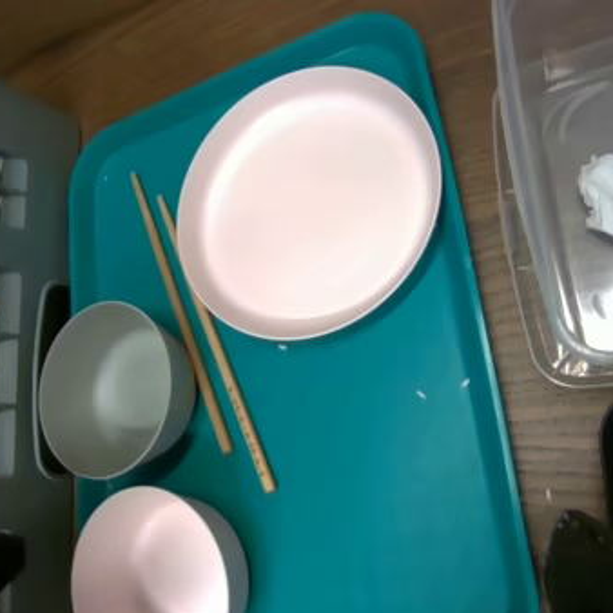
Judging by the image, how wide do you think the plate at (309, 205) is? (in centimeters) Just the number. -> 19
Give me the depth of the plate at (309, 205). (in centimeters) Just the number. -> 40
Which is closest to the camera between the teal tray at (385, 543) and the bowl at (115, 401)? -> teal tray
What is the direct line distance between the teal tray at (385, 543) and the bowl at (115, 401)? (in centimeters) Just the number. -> 22
